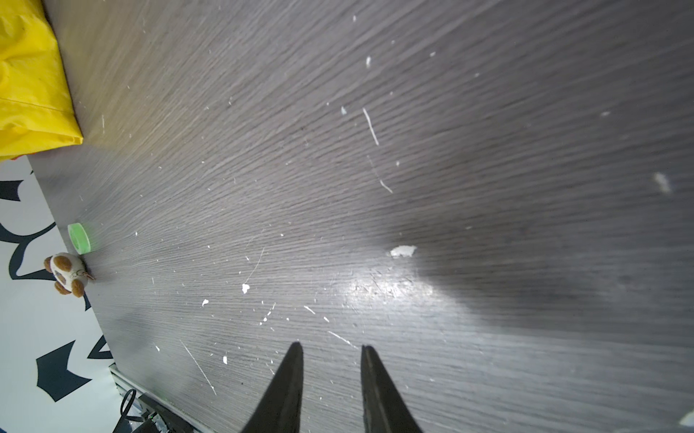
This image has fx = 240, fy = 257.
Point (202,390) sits 30.4 centimeters from the camera.
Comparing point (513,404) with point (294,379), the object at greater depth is point (513,404).
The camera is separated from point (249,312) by 20.2 centimeters.
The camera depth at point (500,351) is 10.5 centimeters.
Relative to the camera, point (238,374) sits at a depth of 24.1 centimeters.
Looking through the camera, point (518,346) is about 10.1 centimeters away.
